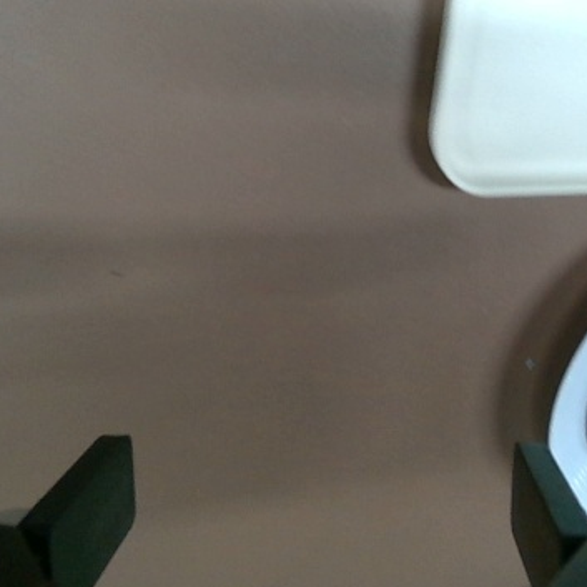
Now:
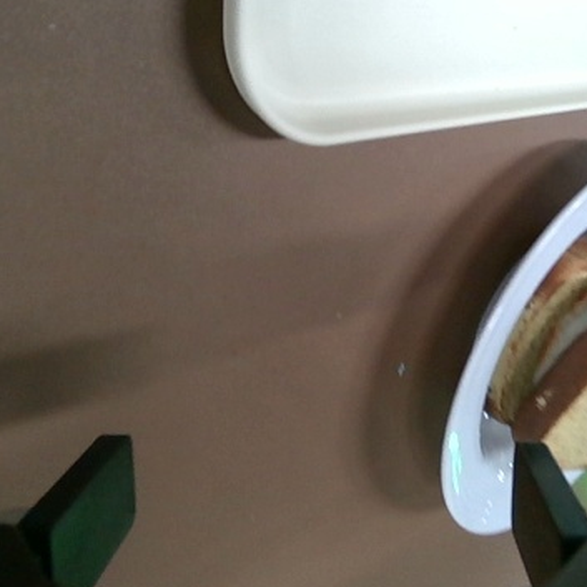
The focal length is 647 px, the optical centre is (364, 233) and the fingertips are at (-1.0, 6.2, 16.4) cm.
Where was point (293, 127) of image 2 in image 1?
[463, 181]
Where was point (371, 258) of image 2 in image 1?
[511, 277]
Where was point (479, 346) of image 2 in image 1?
[582, 352]
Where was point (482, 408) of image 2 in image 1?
out of view
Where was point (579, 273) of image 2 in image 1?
out of view
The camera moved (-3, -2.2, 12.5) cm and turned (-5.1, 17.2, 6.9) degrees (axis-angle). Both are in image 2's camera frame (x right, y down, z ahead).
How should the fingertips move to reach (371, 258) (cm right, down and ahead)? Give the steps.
In image 1: (511, 277)
Lens distortion: small
Corrected for the turn = (511, 277) rotated by (5.1, -17.2, -6.9) degrees = (315, 213)
Shift in x = 315 - 371 = -56 px
Pixels from centre = 315 - 364 = -49 px
Depth = (focal length * move right - pixels from centre * move ahead) / shift = (647 * (-3) - (-49) * 12.5) / (-56) = (-1941 - (-612.5)) / (-56) = -1328.5 / (-56) = 23.7 cm
Right of the camera = (x - centre x) * depth / focal length = (371 - 364) * 23.7 / 647 = 0.3 cm
Down from the camera = (y - centre y) * depth / focal length = (258 - 233) * 23.7 / 647 = 0.9 cm
From the fingertips = (right, down, depth) - fingertips = (0.3, 0.9, 23.7) - (-1.0, 6.2, 16.4) = (1.3, -5.3, 7.3) cm
If I closed now, would that point be between the fingertips? no
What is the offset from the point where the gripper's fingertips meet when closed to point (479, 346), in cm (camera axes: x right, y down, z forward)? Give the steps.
In image 1: (582, 352)
Lens distortion: small
Corrected for the turn = (582, 352) rotated by (5.1, -17.2, -6.9) degrees = (388, 274)
Shift in x = 388 - 479 = -91 px
Pixels from centre = 388 - 364 = 24 px
Depth = (focal length * move right - pixels from centre * move ahead) / shift = (647 * (-3) - 24 * 12.5) / (-91) = (-1941 - 300) / (-91) = -2241 / (-91) = 24.6 cm
Right of the camera = (x - centre x) * depth / focal length = (479 - 364) * 24.6 / 647 = 4.4 cm
Down from the camera = (y - centre y) * depth / focal length = (346 - 233) * 24.6 / 647 = 4.3 cm
From the fingertips = (right, down, depth) - fingertips = (4.4, 4.3, 24.6) - (-1.0, 6.2, 16.4) = (5.4, -1.9, 8.2) cm
If I closed now, would that point be between the fingertips? no
